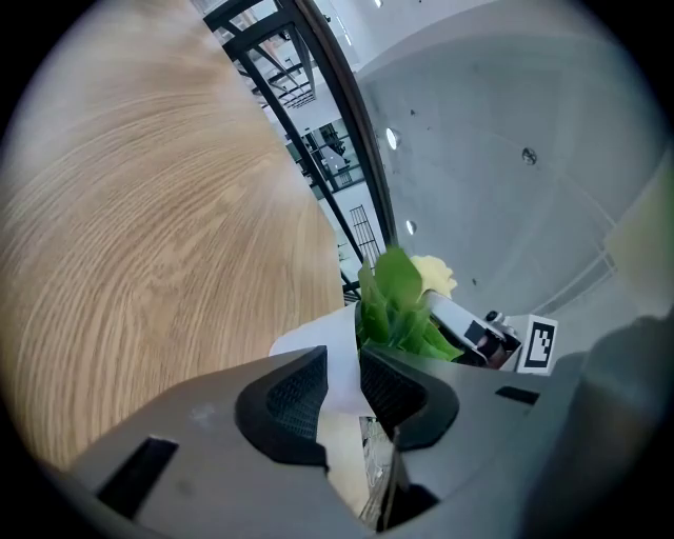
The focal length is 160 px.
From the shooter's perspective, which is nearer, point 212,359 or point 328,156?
point 212,359

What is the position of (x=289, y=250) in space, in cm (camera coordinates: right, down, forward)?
(-8.4, -3.2, 25.5)

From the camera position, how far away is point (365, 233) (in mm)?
7067

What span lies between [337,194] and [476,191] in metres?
6.02

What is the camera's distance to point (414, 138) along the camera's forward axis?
3784 mm

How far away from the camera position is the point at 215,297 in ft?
0.36

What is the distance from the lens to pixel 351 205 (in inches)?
288.94

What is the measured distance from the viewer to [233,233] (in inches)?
5.93

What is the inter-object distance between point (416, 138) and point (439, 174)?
52.40 inches

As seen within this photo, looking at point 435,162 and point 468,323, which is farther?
point 435,162

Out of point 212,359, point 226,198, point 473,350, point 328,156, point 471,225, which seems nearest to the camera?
point 212,359

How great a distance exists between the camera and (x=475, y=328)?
0.424ft

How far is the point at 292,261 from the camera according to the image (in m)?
0.25

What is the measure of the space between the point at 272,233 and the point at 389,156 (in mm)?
6962

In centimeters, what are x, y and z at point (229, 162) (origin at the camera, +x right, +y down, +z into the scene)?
(-14.7, -14.2, 16.3)

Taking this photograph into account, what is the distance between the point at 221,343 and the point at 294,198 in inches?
13.05

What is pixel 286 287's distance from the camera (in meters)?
0.21

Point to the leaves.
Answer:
(398, 301)
